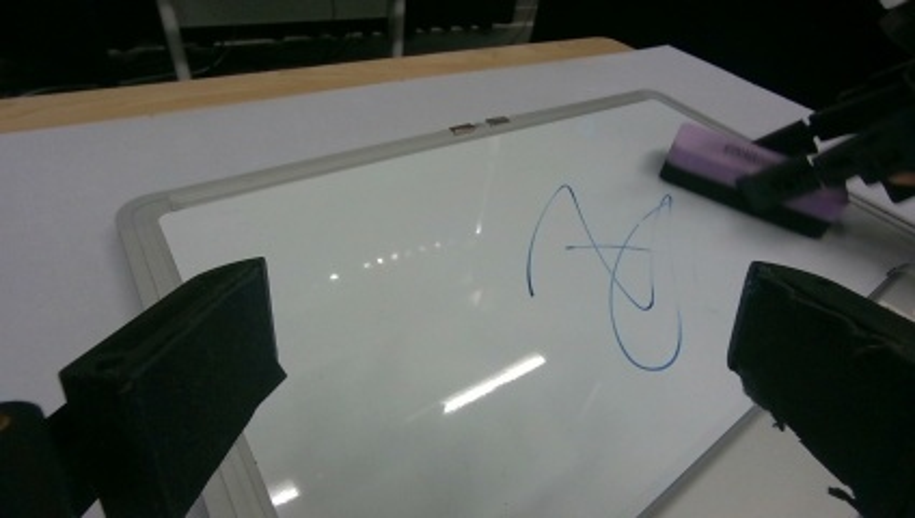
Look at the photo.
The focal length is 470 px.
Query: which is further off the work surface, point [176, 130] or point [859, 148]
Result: Point [859, 148].
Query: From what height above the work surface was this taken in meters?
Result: 0.165 meters.
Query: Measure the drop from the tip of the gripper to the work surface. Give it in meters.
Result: 0.085 meters.
